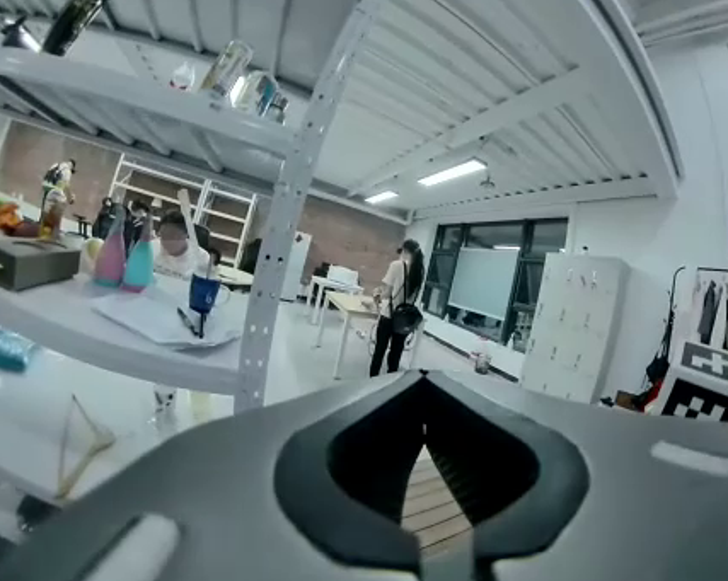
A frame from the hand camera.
depth of point [340, 123]	289 cm
lens-to-point [319, 45] distance	58 cm
which nearer point [515, 201] vs point [428, 147]	Point [428, 147]
camera range to point [381, 169]	402 cm
depth at point [585, 48]	65 cm
